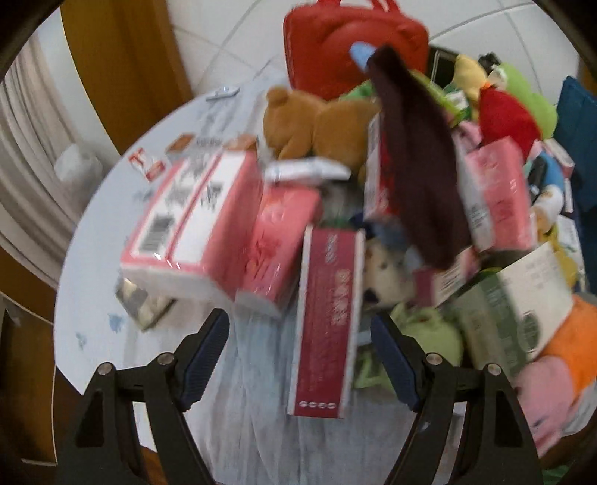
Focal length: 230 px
Q1. Checking: how far is the surface at (x=367, y=415) from my camera right now? In centimetres, please. Just the number.
A1. 14.6

Q2. Checking: how far is the surface at (x=233, y=105) from my camera right now? In centimetres, please. Just the number.
A2. 47.6

Q3. Checking: how far is the surface at (x=245, y=187) from my camera right now? In centimetres, please. Just the number.
A3. 15.9

Q4. Checking: how far is the surface at (x=441, y=369) from my camera right now? In centimetres, please. Just the number.
A4. 6.3

Q5. Checking: how far is the surface at (x=267, y=305) from my camera right now? In centimetres, please. Just the number.
A5. 16.7

